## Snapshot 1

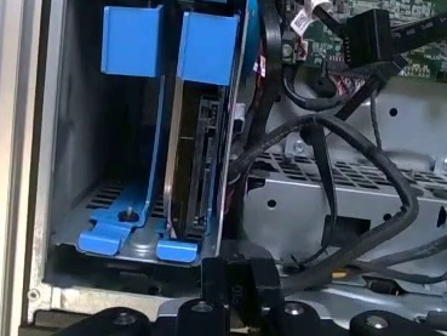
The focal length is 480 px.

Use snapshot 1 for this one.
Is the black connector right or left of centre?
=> right
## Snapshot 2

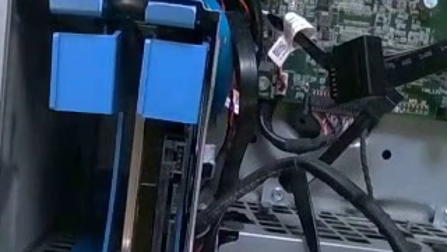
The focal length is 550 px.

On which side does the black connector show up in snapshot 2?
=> right
